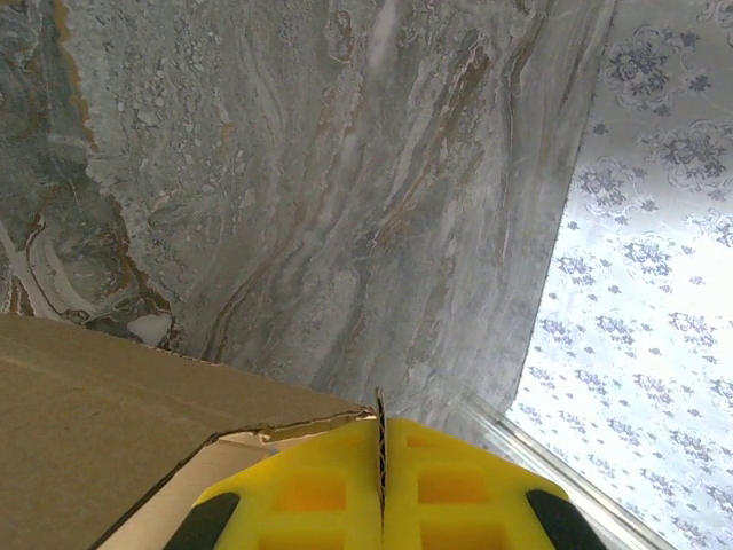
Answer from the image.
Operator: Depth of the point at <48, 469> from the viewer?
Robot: 93 millimetres
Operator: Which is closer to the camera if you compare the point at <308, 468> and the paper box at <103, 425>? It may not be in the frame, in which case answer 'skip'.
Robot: The point at <308, 468>
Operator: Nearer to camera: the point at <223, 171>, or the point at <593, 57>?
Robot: The point at <223, 171>
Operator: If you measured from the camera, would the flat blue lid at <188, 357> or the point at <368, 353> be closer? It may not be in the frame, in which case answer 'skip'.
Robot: skip
